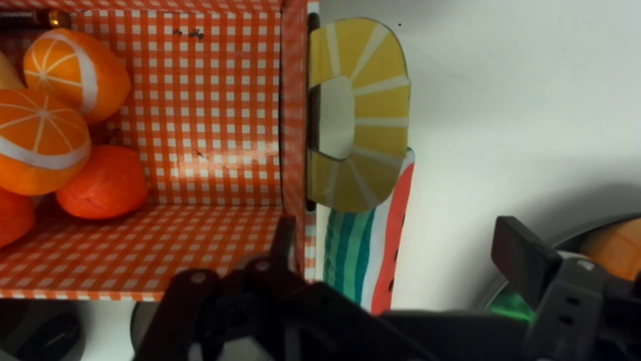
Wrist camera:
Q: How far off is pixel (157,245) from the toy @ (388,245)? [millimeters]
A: 135 millimeters
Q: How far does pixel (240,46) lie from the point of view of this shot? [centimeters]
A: 24.3 centimeters
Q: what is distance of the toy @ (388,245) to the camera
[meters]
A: 0.217 meters
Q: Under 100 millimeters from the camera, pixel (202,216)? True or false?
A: false
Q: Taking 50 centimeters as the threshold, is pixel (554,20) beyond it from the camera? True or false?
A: false
